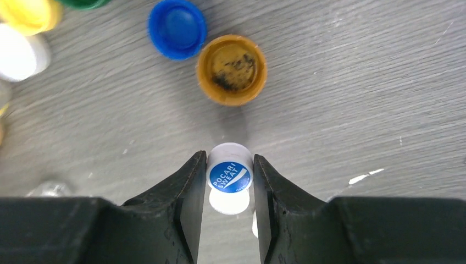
Sliding a ruler held flat across the picture from its top edge downward, which of the orange cap at pixel (232, 64) or the white cap at pixel (230, 203) does the ruler reach first? the orange cap
If the image is revealed gradually from the bottom up, which of the orange cap at pixel (232, 64) or the white cap at pixel (230, 203) appears first? the white cap
